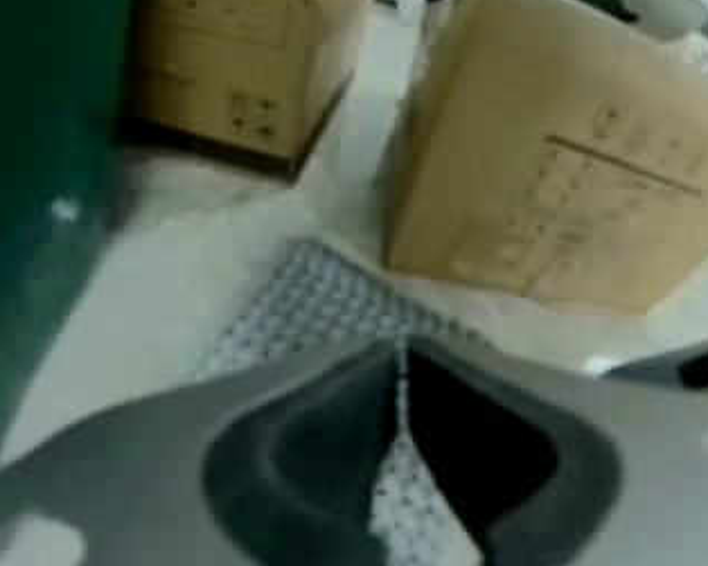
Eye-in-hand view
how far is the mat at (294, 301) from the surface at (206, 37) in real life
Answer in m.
0.421 metres.
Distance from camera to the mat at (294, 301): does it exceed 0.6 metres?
No.
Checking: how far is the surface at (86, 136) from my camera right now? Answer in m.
0.313 metres.
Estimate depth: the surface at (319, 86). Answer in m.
0.553 metres.
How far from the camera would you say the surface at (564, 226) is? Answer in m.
0.416 metres.
